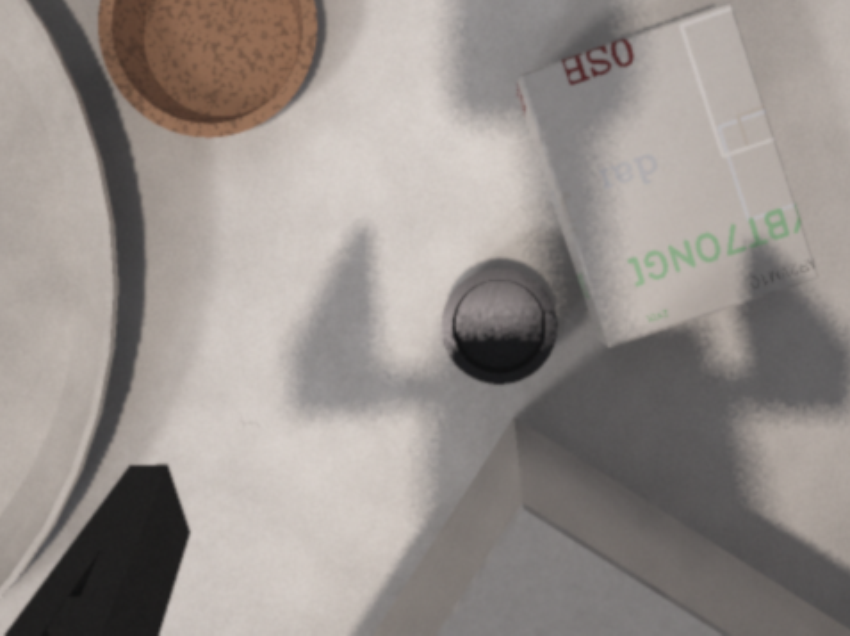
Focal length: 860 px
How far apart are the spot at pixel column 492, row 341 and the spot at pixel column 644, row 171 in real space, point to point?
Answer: 0.065 metres
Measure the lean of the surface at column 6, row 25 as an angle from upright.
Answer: 58 degrees
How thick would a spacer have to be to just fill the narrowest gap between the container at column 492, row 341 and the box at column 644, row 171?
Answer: 0.010 metres
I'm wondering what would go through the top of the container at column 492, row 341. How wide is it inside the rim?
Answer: 0.026 metres
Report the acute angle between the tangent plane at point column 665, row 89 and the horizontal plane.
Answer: 0 degrees
